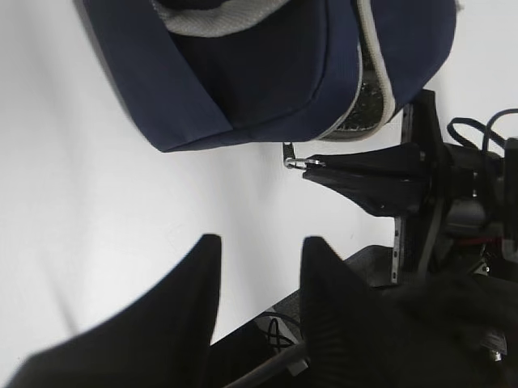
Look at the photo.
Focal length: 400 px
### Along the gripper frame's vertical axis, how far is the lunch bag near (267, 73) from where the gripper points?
up 2.0 in

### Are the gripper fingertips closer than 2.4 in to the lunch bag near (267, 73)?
no

